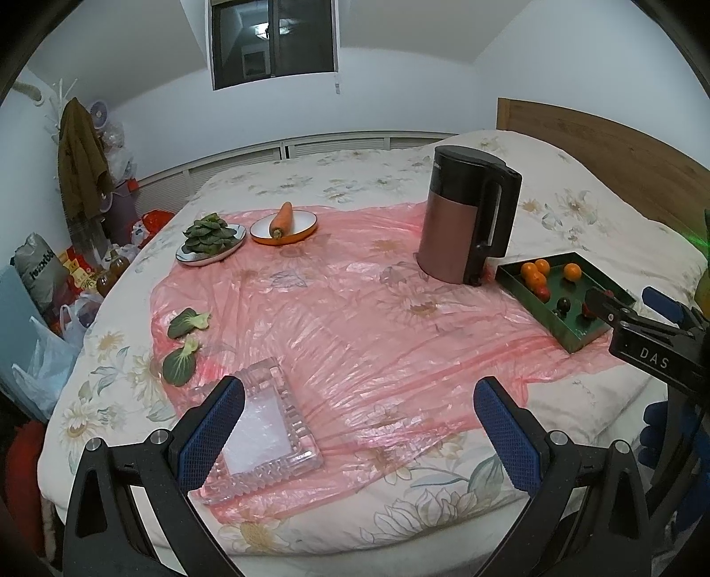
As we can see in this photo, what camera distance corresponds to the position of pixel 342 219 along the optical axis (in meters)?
0.674

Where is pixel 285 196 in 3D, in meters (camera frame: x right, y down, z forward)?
(-0.238, -0.347, 0.856)

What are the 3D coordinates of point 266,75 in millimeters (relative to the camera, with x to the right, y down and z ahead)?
(-659, -1639, 1411)

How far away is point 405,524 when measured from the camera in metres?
0.177

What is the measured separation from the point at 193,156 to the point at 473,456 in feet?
7.598

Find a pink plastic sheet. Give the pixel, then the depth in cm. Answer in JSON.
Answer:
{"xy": [355, 302], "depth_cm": 42.5}

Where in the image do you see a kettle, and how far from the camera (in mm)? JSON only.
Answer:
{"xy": [465, 222], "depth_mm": 416}

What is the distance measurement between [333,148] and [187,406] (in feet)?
6.812

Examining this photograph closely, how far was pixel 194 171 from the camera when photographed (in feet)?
5.565

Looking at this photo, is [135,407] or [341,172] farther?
[341,172]

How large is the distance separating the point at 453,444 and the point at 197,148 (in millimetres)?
2279

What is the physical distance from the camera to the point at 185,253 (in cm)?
53.2

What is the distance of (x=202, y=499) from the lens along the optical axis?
18.9 cm

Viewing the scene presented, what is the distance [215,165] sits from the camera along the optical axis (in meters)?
1.727

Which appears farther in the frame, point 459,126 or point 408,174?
point 459,126

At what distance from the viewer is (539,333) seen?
33.9cm

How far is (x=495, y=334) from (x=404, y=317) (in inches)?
5.34

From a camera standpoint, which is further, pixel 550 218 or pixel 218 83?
pixel 218 83

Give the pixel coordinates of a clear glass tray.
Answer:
(262, 427)

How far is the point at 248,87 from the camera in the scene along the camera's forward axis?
4.627ft
